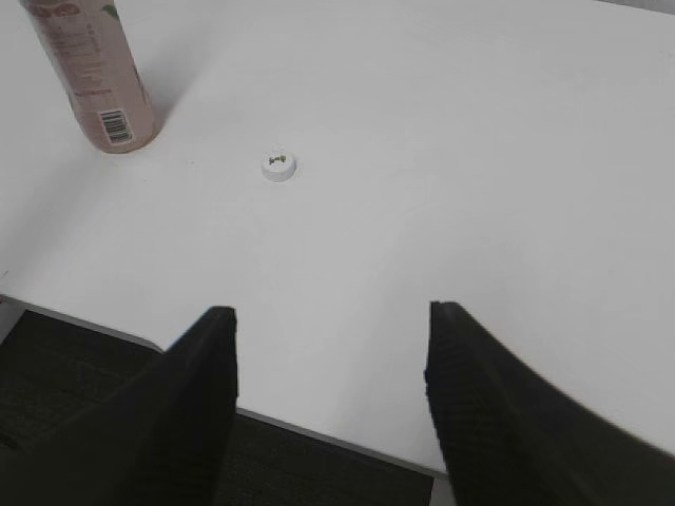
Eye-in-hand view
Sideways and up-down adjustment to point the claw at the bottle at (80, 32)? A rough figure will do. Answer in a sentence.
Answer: Move 18 cm left and 5 cm up to align with the bottle.
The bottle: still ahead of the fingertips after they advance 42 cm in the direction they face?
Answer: No.
